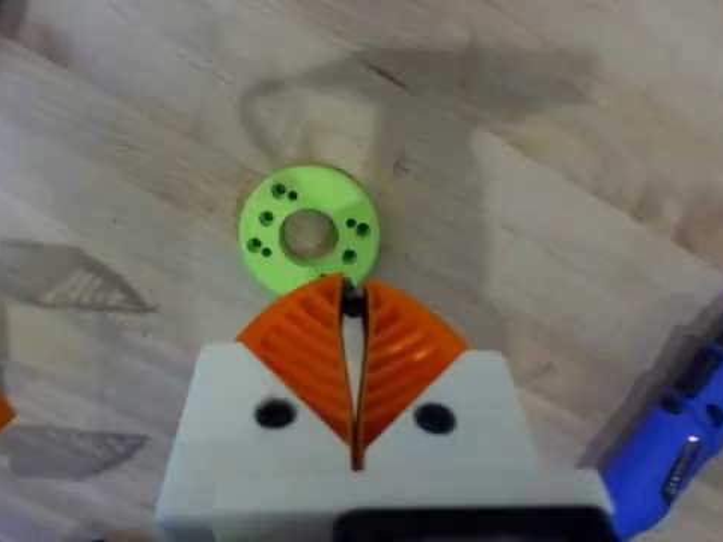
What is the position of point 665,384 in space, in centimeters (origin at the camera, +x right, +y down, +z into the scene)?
(21.7, 8.2, 40.5)

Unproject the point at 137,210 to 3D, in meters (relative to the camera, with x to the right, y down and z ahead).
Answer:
(-0.145, -0.040, 0.351)

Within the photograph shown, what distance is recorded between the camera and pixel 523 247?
369 millimetres

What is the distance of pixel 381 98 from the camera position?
0.334 m

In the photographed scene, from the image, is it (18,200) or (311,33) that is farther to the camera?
(18,200)

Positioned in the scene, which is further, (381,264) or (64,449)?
(64,449)

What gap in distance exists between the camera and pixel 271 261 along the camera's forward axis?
1.134 feet

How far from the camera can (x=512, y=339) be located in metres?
0.390

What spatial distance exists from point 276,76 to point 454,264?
0.165m

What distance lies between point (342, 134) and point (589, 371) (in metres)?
0.241

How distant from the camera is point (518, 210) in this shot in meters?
0.360

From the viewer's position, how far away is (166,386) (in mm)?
393

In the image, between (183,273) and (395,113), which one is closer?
(395,113)

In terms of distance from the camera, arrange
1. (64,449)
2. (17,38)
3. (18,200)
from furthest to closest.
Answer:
(64,449) → (18,200) → (17,38)

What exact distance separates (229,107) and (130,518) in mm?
327

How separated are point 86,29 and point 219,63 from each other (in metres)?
0.079

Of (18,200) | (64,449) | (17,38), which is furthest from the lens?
(64,449)

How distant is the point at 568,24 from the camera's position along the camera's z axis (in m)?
0.324

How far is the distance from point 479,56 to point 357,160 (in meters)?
0.094

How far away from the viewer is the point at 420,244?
1.199ft

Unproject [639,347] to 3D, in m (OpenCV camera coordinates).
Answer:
(0.194, 0.053, 0.395)

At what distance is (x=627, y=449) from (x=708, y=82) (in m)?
0.248

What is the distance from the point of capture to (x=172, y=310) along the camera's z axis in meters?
0.375
